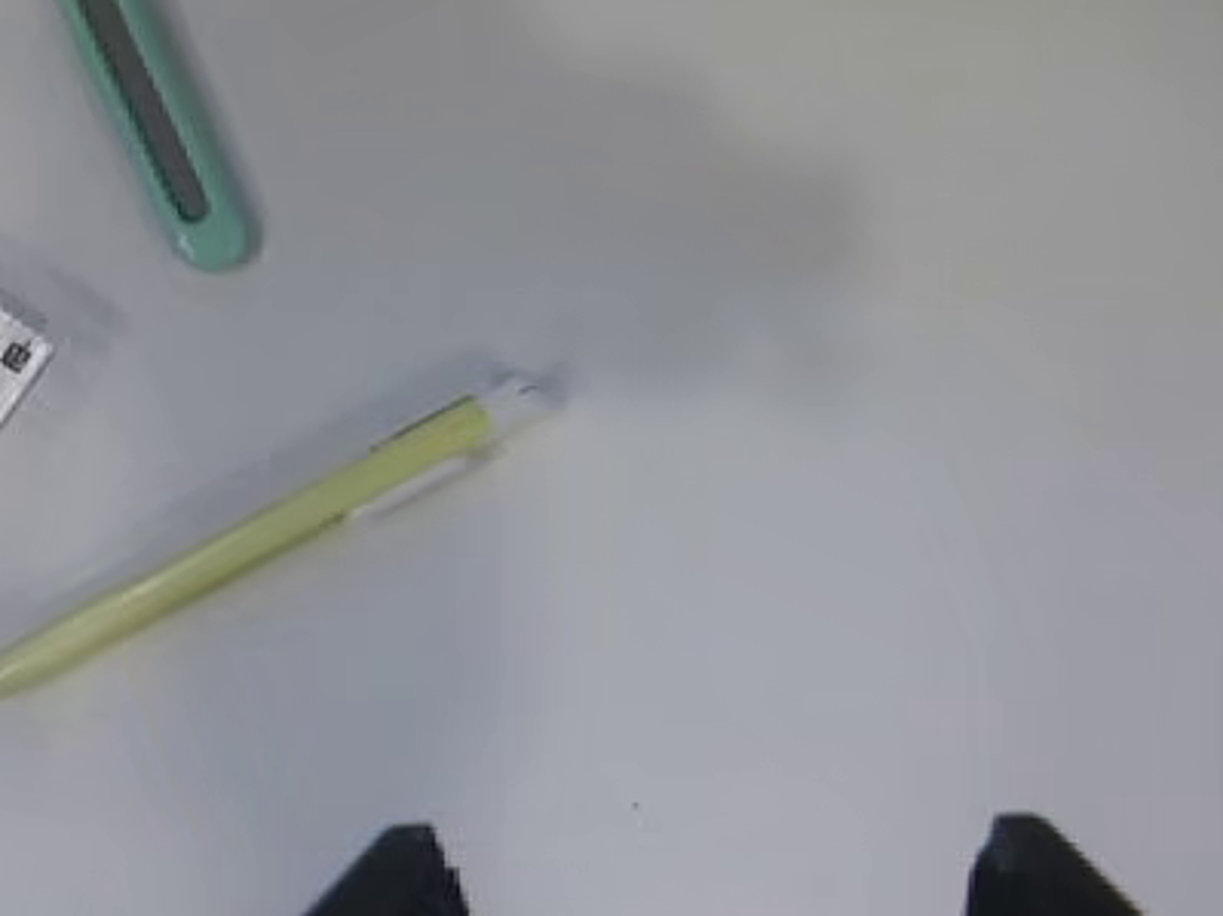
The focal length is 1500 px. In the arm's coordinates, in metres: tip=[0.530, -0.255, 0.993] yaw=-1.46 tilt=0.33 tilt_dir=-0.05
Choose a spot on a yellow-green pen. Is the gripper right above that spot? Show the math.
Yellow-green pen: at (421, 454)
Where the gripper would land: (632, 572)
Gap right in the picture ~ -0.043 m
Gap up in the picture ~ 0.026 m
Picture right, in the arm's axes = (cos(yaw), sin(yaw)) = (cos(-1.46), sin(-1.46)) = (0.111, -0.994)
Picture up, in the arm's axes = (-sin(yaw), cos(yaw)) = (0.994, 0.111)
Move = gap right * picture right + gap up * picture up = -0.043 * (0.111, -0.994) + 0.026 * (0.994, 0.111) = (0.021, 0.046) m
Target = tip + move = (0.530, -0.255) + (0.021, 0.046) = (0.551, -0.209) m
Length of the move = sqrt(0.021**2 + 0.046**2) = 0.051 m
Lined up (within 0.02 m)? 0.051 >= 0.02, so no
